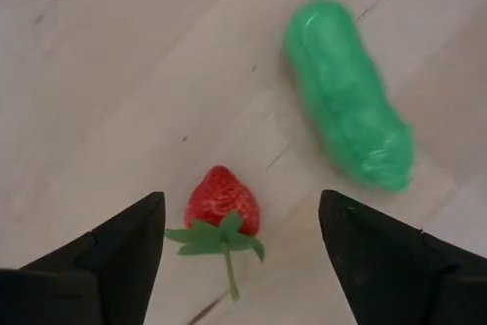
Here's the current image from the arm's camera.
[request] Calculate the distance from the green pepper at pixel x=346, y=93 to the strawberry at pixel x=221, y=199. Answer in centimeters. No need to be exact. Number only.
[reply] 6
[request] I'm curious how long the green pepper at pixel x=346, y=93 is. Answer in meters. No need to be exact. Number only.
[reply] 0.09
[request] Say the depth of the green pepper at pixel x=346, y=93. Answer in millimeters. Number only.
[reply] 123
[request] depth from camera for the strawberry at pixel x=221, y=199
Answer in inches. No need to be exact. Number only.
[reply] 5
